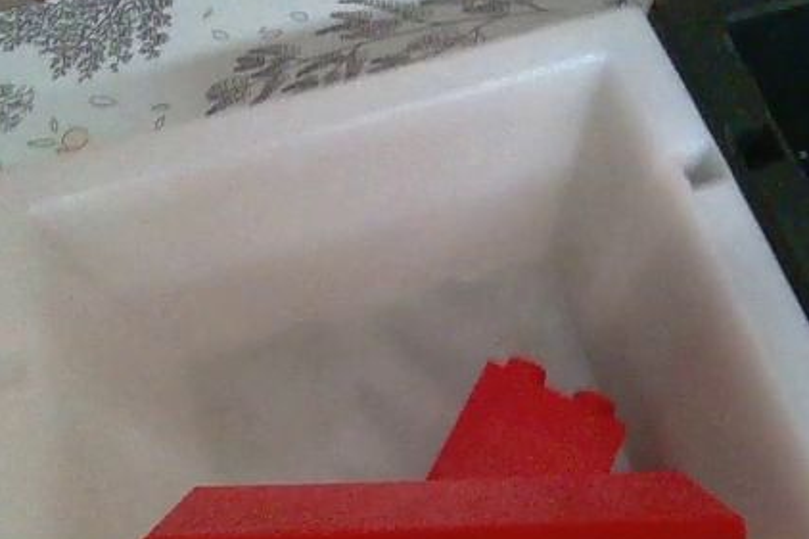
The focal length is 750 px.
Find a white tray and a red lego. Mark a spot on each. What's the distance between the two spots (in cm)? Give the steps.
White tray: pixel (275, 290), depth ≈ 16.7 cm
Red lego: pixel (522, 428), depth ≈ 15.0 cm
Offset across the image ≈ 6.0 cm
Depth offset = 16.7 − 15.0 = 1.7 cm
Total distance = √(offset across the image² + depth offset²) = √(6.0² + 1.7²) = 6.2 cm
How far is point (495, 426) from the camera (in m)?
0.150
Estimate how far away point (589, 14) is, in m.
0.230
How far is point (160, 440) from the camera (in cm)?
15.4
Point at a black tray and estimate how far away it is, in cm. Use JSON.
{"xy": [790, 54], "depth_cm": 14.4}
